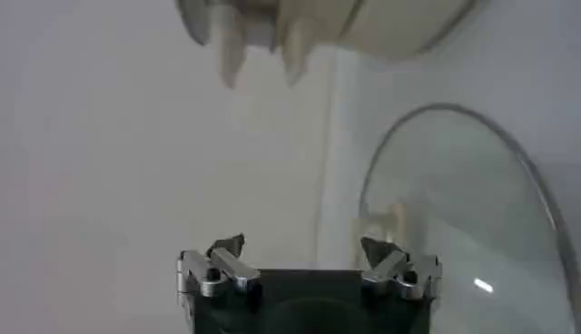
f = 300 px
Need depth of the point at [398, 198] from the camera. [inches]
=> 13.2 in
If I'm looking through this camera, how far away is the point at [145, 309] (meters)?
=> 0.689 m
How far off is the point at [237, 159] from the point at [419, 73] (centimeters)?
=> 43.2 cm
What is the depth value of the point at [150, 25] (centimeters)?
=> 58.2 cm
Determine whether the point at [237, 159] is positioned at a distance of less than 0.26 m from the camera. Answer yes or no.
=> no
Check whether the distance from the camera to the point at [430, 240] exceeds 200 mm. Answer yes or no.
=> yes
